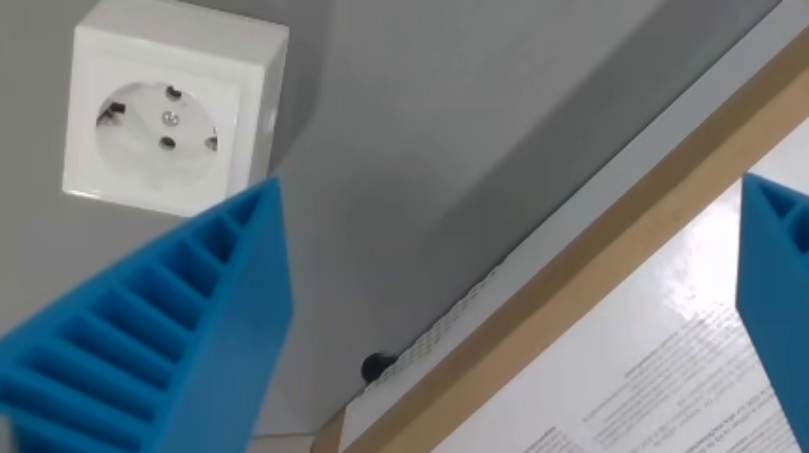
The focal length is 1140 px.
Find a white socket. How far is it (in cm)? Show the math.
Pixel: (172, 82)
Endpoints: (150, 209), (189, 7)
Size in the image = √((189 − 150)² + (209 − 7)²) = 206 px
True size ≈ 7.2 cm
Distance from the camera = focal length × true size / size in the image = 1140 × 7.2 / 206 = 39.8 cm
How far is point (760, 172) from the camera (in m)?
0.375
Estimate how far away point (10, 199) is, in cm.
44.2
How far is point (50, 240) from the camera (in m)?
0.450
